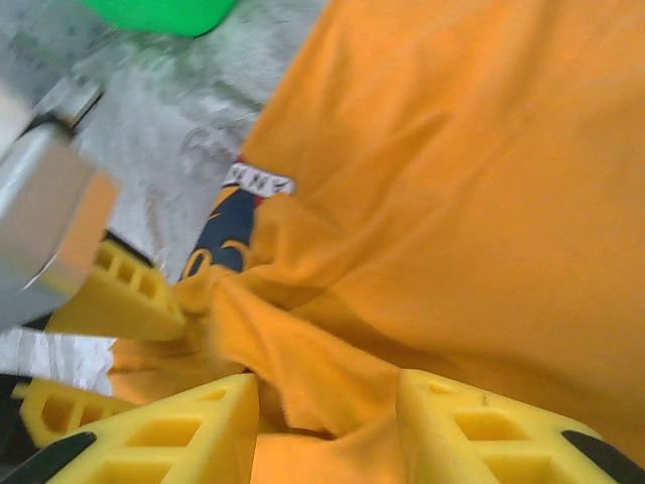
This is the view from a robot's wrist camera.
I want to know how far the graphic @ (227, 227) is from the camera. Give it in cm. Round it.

Approximately 26cm.

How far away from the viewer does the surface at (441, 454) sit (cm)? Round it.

It's roughly 6cm from the lens.

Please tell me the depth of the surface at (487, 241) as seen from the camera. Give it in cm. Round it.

About 18cm from the camera.

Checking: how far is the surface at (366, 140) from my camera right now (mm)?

I'd estimate 247mm.

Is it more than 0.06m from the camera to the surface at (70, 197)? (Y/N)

Y

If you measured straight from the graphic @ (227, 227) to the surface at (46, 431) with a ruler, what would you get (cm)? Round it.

Just about 16cm.

